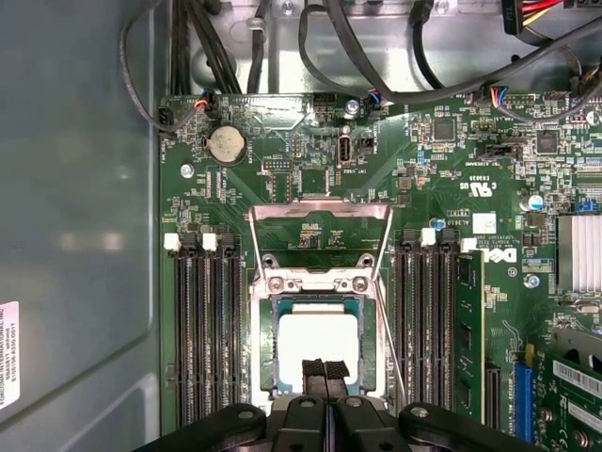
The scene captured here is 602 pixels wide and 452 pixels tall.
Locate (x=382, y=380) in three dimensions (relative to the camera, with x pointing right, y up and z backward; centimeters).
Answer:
(4.6, -8.5, -20.9)

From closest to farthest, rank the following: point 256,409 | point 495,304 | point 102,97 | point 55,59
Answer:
1. point 256,409
2. point 55,59
3. point 102,97
4. point 495,304

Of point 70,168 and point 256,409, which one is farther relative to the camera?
point 70,168

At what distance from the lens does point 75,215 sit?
0.142 metres

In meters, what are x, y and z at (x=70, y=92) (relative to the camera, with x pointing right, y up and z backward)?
(-0.087, 0.052, -0.138)

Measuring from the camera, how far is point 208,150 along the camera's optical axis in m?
0.209

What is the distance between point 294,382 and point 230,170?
12.3cm

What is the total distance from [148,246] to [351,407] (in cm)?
14.5

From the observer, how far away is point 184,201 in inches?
8.38

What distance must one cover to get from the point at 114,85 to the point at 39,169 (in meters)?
0.066

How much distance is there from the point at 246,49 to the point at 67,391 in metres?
0.203

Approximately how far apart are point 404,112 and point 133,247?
0.539 ft

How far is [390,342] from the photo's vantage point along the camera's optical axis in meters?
0.197

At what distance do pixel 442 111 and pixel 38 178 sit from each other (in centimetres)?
19.6

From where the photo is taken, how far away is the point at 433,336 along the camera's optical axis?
20.7 centimetres

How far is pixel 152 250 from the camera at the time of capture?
0.679 ft

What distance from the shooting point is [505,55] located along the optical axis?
0.223 meters

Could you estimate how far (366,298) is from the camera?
0.208m

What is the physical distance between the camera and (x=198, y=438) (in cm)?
9.1

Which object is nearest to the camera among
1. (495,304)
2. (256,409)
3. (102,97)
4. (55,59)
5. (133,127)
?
(256,409)

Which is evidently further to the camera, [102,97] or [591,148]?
[591,148]

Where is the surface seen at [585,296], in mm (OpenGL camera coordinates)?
(160, -37, -207)

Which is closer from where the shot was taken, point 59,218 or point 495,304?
point 59,218
